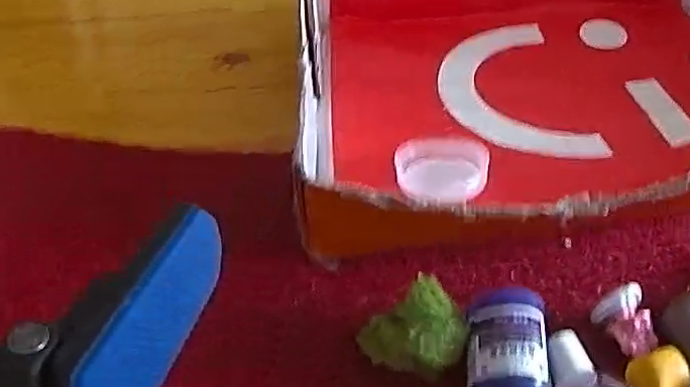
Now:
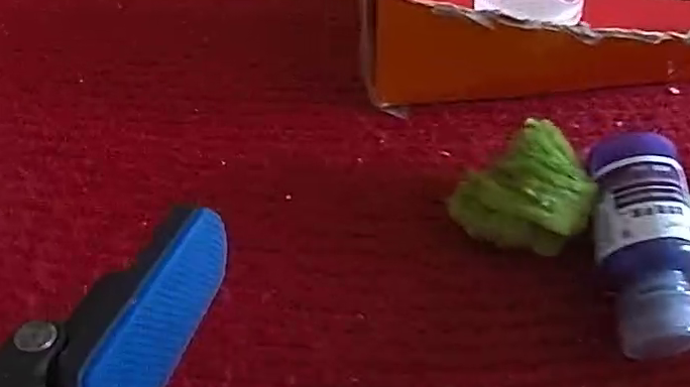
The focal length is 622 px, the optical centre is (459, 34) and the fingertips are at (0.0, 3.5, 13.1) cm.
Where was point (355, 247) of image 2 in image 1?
[285, 369]
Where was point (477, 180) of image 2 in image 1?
[377, 324]
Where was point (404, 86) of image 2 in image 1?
[329, 247]
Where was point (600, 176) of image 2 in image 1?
[472, 323]
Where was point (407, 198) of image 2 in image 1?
[326, 334]
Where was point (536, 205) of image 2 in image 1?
[416, 345]
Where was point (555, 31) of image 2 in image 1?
[438, 212]
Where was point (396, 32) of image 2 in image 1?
[318, 209]
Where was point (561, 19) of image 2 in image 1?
[458, 193]
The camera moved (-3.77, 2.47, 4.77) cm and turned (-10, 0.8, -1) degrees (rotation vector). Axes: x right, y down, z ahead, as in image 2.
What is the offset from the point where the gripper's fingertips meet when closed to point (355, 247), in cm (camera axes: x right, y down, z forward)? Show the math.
In image 1: (285, 369)
Lens distortion: too large to triangulate
Depth ≈ 16.2 cm
Right of the camera ≈ -2.9 cm
Down from the camera ≈ 5.8 cm
Offset = (right, down, depth) − fingertips = (-2.9, 5.8, 16.2) − (0.0, 3.5, 13.1) = (-2.9, 2.3, 3.1) cm
If I closed now, would that point be between the fingertips? no
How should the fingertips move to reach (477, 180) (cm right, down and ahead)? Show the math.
In image 1: (377, 324)
Lens distortion: too large to triangulate
Depth ≈ 16.2 cm
Right of the camera = (x − centre x) × depth ÷ focal length = (477 − 459) × 16.2 ÷ 622 = 0.5 cm
Down from the camera = (y − centre y) × depth ÷ focal length = (180 − 34) × 16.2 ÷ 622 = 3.8 cm
Offset = (right, down, depth) − fingertips = (0.5, 3.8, 16.2) − (0.0, 3.5, 13.1) = (0.5, 0.3, 3.1) cm
If I closed now, would that point be between the fingertips? no
